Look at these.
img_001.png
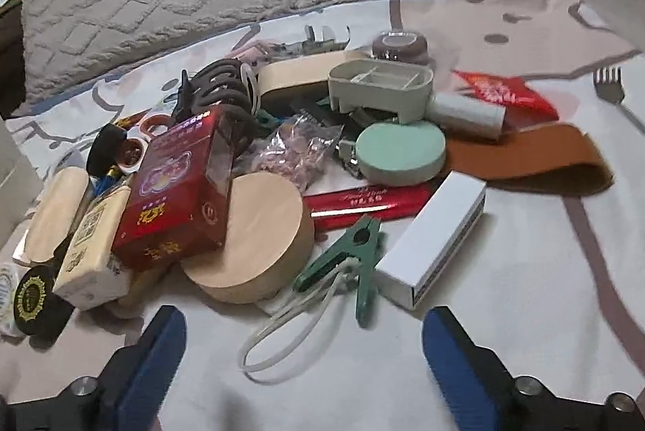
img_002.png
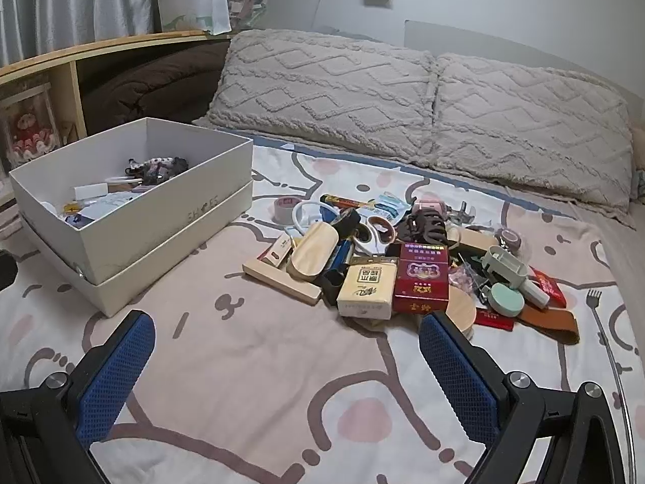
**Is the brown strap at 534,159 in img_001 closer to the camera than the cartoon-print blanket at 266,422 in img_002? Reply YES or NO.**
YES

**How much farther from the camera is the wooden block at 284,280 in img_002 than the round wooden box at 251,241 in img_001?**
186mm

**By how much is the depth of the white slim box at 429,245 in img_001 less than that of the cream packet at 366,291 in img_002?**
157mm

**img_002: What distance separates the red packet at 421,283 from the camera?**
292mm

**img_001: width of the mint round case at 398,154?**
48mm

